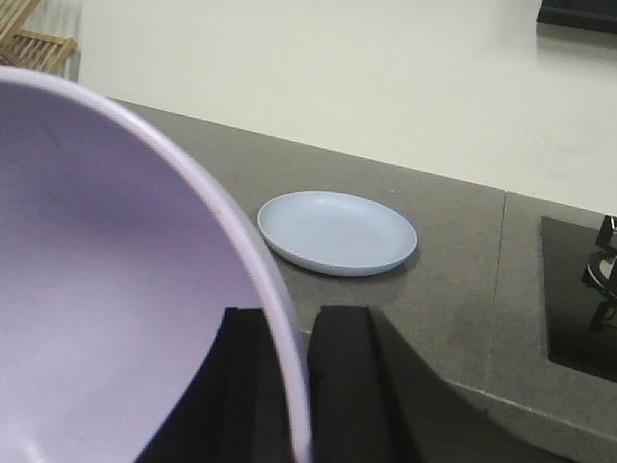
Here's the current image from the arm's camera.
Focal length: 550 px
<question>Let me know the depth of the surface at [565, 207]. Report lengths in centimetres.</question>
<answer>102.5 cm</answer>
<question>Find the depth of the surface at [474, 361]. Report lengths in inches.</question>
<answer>23.6 in</answer>
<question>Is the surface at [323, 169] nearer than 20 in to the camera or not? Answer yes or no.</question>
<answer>no</answer>
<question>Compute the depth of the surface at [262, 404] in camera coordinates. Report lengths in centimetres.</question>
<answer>8.7 cm</answer>
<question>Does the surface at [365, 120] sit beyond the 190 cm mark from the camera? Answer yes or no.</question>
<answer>no</answer>
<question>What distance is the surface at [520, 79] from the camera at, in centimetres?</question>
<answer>98.3 cm</answer>
